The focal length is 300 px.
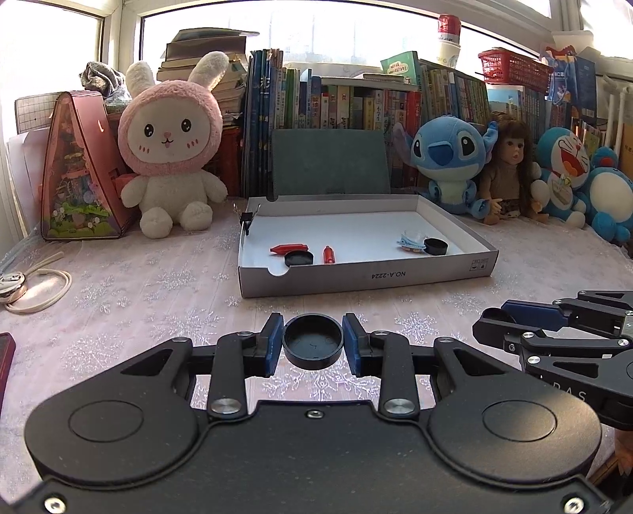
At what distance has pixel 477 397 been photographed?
0.057 metres

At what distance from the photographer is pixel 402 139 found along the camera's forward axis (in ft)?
1.796

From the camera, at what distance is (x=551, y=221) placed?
516 millimetres

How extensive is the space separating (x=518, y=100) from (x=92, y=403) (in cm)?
84.6

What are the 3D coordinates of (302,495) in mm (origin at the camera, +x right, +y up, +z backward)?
(-2, -41, -36)

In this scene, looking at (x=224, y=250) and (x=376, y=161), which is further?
(x=376, y=161)

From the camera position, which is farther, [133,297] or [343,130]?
[343,130]

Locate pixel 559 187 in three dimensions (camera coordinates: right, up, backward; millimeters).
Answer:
(569, 143, -500)

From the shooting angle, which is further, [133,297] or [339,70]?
[339,70]

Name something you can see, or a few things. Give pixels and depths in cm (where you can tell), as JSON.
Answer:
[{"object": "pink rabbit plush", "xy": [170, 154], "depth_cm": 37.0}, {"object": "black lid", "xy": [298, 259]}, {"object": "binder clip", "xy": [247, 216], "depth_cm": 38.1}, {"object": "shallow white cardboard box", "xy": [367, 279], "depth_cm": 29.0}, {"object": "blue clip", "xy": [411, 242], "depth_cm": 37.4}, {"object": "round black cap", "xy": [312, 350], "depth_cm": 14.3}]

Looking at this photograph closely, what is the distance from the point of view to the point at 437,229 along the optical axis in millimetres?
442

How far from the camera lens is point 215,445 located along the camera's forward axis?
0.046 meters

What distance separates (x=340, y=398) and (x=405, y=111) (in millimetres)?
568

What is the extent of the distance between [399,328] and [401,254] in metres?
0.139

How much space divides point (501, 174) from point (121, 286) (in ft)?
2.212

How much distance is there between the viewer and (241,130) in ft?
1.673

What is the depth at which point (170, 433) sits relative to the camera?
4.6 cm

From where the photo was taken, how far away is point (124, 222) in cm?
40.2
